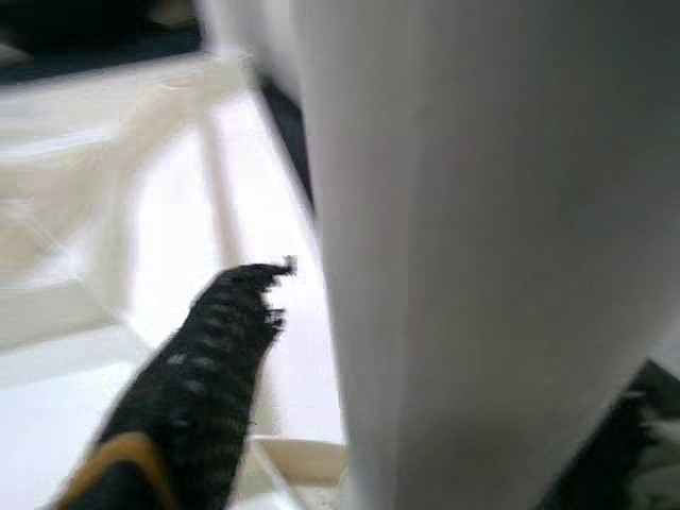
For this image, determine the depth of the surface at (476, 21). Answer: 1.6 inches
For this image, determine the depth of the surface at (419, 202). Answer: 1.9 inches
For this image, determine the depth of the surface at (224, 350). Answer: 2.8 inches
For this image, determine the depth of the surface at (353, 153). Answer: 2.0 inches
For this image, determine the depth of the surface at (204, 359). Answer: 2.6 inches
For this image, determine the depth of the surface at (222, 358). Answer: 2.7 inches
